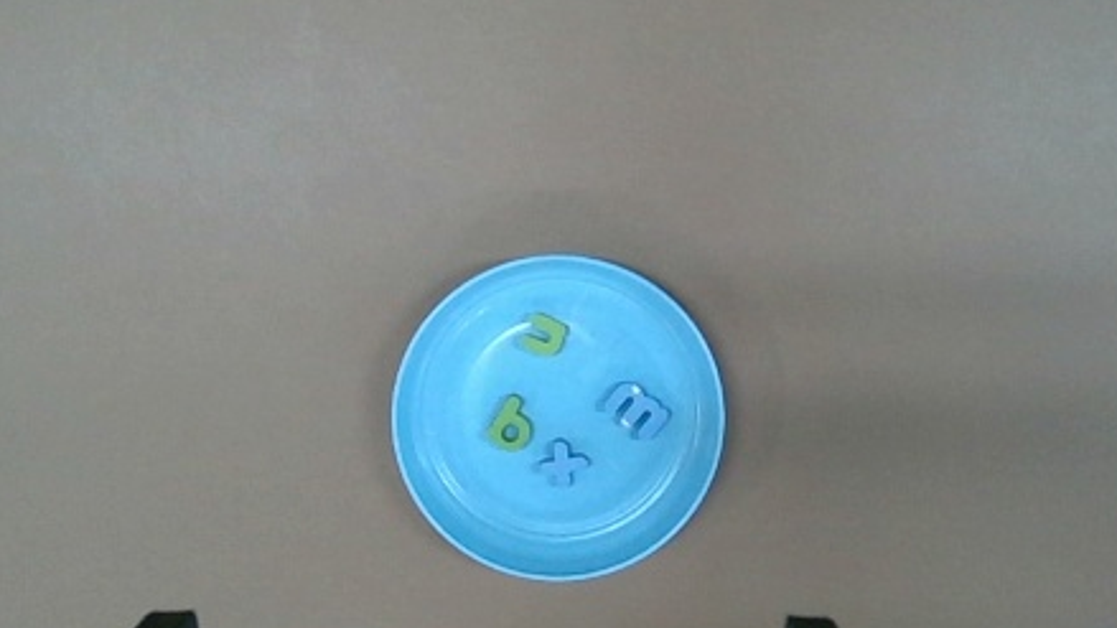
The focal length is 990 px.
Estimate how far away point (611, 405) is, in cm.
61.0
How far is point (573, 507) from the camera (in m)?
0.617
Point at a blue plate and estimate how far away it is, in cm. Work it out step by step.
Position in the image: (558, 402)
Edge pixels: (393, 416), (723, 416)
Size in pixels = 723 − 393 = 330 px
Physical size ≈ 19.9 cm
Depth = focal length × physical size ÷ size in pixels = 990 × 19.9 ÷ 330 = 59.7 cm
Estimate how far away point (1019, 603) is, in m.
0.630
